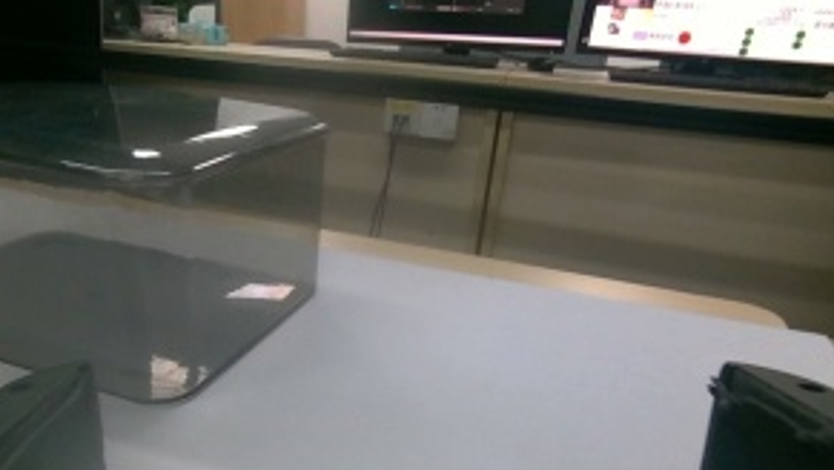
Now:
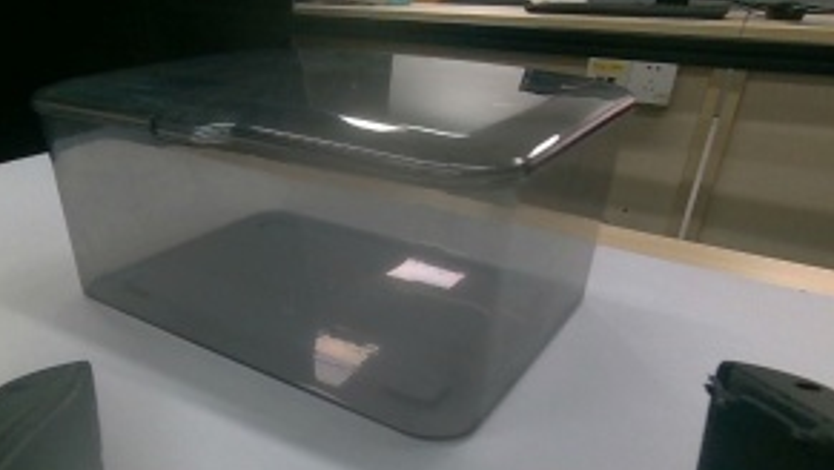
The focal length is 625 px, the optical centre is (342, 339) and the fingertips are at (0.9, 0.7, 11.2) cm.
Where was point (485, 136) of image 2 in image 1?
[173, 148]
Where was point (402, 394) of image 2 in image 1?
[130, 369]
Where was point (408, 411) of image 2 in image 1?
[136, 382]
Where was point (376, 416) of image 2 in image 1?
[110, 390]
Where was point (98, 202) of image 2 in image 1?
out of view
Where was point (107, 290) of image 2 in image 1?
out of view
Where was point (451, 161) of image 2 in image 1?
[136, 169]
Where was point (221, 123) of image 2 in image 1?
out of view
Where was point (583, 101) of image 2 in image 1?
[277, 125]
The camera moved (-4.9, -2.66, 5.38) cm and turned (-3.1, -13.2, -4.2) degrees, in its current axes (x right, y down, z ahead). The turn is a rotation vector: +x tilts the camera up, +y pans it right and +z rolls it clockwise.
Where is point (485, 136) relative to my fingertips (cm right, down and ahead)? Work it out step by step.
Same point in image 1: (173, 148)
Lens distortion: small
With the camera's turn undone = (173, 148) rotated by (3.1, 13.2, 4.2) degrees = (334, 111)
Shift in x = 334 − 485 = -151 px
Pixels from centre = 334 − 342 = -8 px
Depth = (focal length × move right − pixels from centre × move ahead) ÷ shift = (625 × (-4.9) − (-8) × 5.38) ÷ (-151) = (-3062.5 − (-43.04)) ÷ (-151) = -3019.46 ÷ (-151) = 20.0 cm
Right of the camera = (x − centre x) × depth ÷ focal length = (485 − 342) × 20.0 ÷ 625 = 4.6 cm
Down from the camera = (y − centre y) × depth ÷ focal length = (136 − 339) × 20.0 ÷ 625 = -6.5 cm
From the fingertips = (right, down, depth) − fingertips = (4.6, -6.5, 20.0) − (0.9, 0.7, 11.2) = (3.7, -7.2, 8.8) cm
Between the fingers? no
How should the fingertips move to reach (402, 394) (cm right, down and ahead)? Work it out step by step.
Same point in image 1: (130, 369)
Lens distortion: small
With the camera's turn undone = (130, 369) rotated by (3.1, 13.2, 4.2) degrees = (281, 325)
Shift in x = 281 − 402 = -121 px
Pixels from centre = 281 − 342 = -61 px
Depth = (focal length × move right − pixels from centre × move ahead) ÷ shift = (625 × (-4.9) − (-61) × 5.38) ÷ (-121) = (-3062.5 − (-328.18)) ÷ (-121) = -2734.32 ÷ (-121) = 22.6 cm
Right of the camera = (x − centre x) × depth ÷ focal length = (402 − 342) × 22.6 ÷ 625 = 2.2 cm
Down from the camera = (y − centre y) × depth ÷ focal length = (394 − 339) × 22.6 ÷ 625 = 2.0 cm
From the fingertips = (right, down, depth) − fingertips = (2.2, 2.0, 22.6) − (0.9, 0.7, 11.2) = (1.3, 1.3, 11.4) cm
Between the fingers? no
